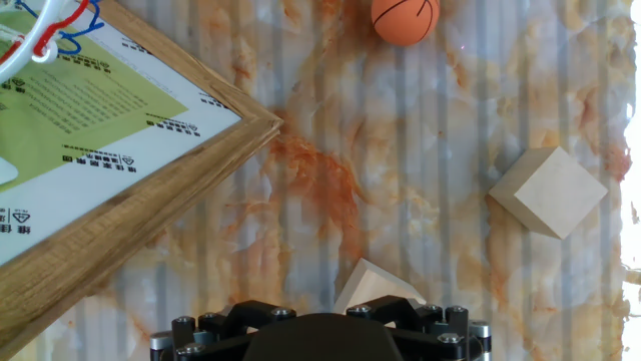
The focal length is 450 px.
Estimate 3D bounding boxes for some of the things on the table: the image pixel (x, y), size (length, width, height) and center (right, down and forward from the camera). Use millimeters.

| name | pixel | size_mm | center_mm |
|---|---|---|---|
| wooden block | [546, 190] | [64, 63, 60] | [199, 11, 412] |

